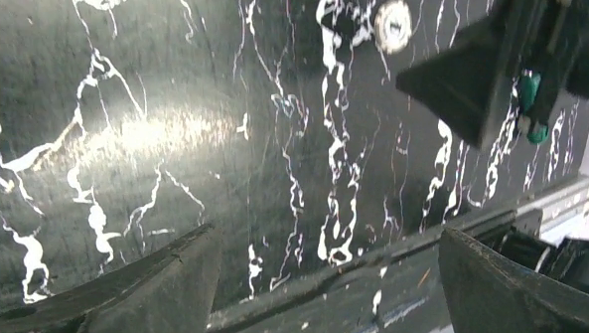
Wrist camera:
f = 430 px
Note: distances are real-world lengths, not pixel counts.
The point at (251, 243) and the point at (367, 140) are 0.124 m apart.
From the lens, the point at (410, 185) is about 0.400 m away.
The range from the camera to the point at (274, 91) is 0.290 m.
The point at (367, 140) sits 0.351 m from the camera.
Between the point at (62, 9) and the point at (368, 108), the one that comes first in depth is the point at (62, 9).
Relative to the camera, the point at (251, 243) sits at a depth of 0.311 m.
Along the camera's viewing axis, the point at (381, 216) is 0.389 m out.
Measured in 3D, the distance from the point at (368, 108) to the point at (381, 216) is 0.105 m.
